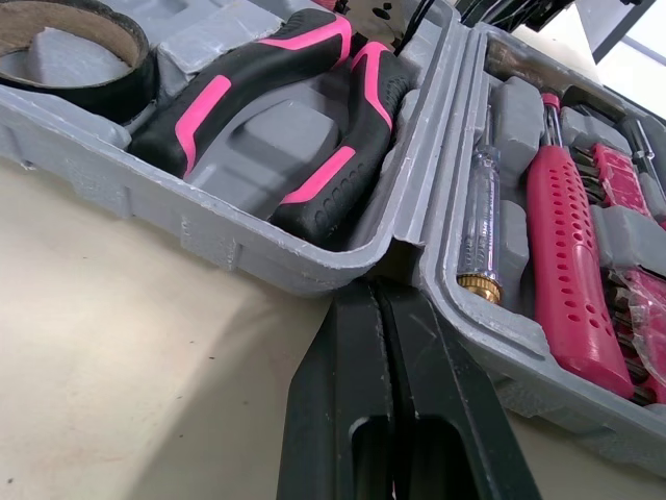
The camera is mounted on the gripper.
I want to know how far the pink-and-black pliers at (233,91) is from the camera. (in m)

around 0.103 metres

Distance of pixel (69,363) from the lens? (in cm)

around 7.4 centimetres

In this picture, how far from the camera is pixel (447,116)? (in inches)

around 5.3 inches

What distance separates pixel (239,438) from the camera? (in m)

around 0.076 metres

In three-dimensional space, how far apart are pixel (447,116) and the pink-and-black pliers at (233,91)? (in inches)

around 2.8 inches

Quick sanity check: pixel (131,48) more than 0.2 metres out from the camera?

nope

